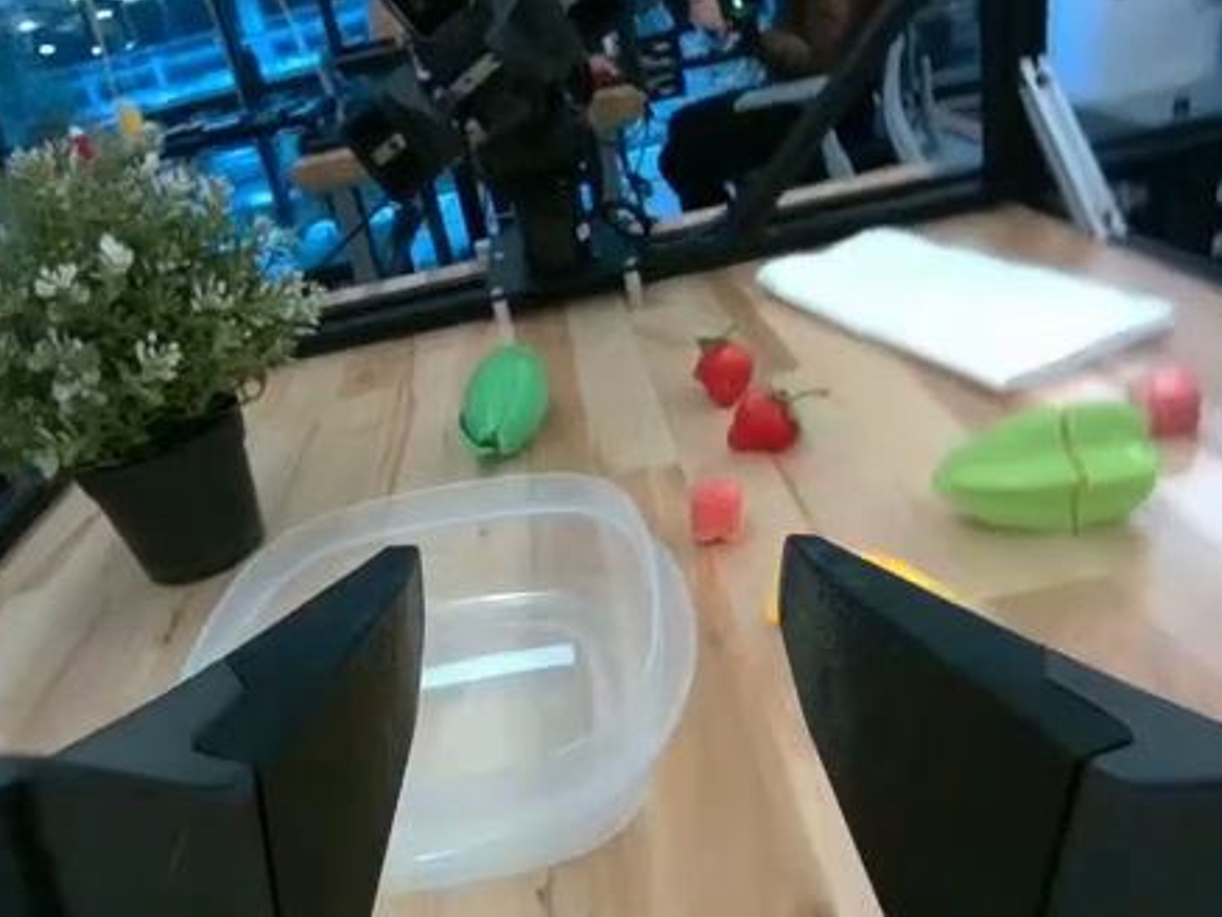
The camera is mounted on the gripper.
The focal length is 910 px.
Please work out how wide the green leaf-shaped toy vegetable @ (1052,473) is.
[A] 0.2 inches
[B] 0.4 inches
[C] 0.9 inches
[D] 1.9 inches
D
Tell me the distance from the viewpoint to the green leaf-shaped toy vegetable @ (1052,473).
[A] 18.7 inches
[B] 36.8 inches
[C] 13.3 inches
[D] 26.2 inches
C
